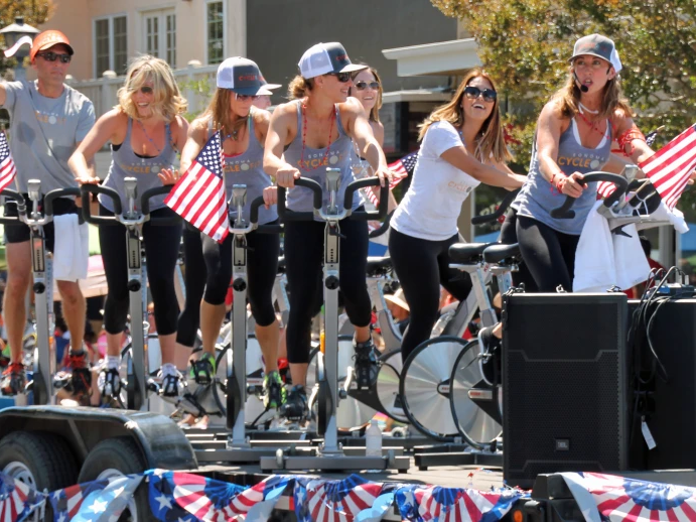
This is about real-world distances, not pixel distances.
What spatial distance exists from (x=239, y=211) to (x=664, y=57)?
1405 centimetres

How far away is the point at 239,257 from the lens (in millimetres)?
15750

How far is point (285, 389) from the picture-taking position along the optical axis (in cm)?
1606

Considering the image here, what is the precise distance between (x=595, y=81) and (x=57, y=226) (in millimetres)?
4272

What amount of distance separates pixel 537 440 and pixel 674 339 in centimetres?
69

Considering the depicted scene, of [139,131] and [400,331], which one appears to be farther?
[400,331]

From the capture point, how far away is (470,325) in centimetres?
1892

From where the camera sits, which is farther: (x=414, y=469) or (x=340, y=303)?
(x=340, y=303)

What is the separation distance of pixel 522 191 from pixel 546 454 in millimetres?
3575

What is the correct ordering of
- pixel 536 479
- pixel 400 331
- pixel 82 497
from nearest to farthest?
pixel 536 479 → pixel 82 497 → pixel 400 331

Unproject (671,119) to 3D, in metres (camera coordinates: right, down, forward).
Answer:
(3.33, -1.46, 28.74)

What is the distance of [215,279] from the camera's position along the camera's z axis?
17218 mm

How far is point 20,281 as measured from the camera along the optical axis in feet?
59.3

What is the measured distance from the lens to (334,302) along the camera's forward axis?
14.3 m

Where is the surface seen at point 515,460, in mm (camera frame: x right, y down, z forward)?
(682, 812, 11399)

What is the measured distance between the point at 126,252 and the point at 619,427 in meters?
5.95

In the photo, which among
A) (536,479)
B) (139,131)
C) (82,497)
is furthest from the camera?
(139,131)

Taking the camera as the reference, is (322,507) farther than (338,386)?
No

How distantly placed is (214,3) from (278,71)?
397cm

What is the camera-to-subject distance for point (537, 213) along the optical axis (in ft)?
47.2

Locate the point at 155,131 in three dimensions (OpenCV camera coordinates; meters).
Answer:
(-1.16, -0.78, 16.81)

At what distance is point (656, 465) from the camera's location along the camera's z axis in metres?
11.6

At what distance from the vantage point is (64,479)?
15226 mm
